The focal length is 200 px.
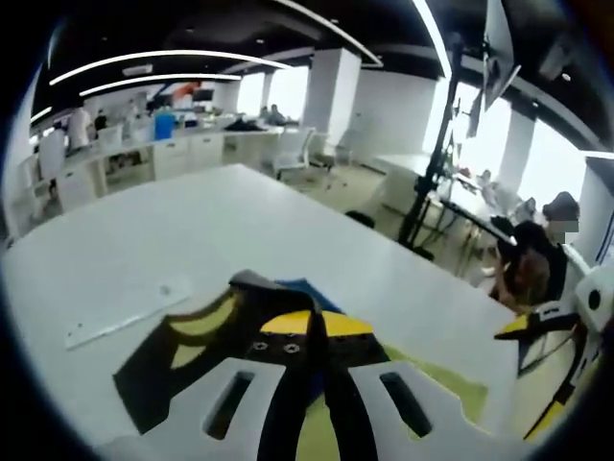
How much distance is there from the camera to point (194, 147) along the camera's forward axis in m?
1.692

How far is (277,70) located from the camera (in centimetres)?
461.9

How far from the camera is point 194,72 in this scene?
4158mm

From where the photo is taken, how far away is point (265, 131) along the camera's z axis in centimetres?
232.0

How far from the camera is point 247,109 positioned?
17.654ft

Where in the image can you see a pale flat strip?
[125,312]

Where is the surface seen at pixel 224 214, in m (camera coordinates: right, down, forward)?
(-0.224, -0.029, 0.476)

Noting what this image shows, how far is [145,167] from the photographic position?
2.814 meters

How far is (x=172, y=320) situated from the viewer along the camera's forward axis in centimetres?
20.7

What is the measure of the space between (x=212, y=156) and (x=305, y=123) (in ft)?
8.901

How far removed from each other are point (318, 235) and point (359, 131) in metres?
4.545

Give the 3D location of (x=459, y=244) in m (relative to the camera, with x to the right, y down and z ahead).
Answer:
(1.923, 0.239, 2.213)

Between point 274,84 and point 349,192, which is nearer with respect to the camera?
point 349,192

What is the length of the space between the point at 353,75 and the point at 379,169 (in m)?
2.239

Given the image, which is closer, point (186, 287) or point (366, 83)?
point (186, 287)

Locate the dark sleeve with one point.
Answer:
(245, 288)

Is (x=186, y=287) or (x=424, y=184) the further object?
(x=424, y=184)

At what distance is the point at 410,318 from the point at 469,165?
3577 millimetres

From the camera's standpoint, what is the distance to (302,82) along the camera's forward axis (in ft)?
14.141
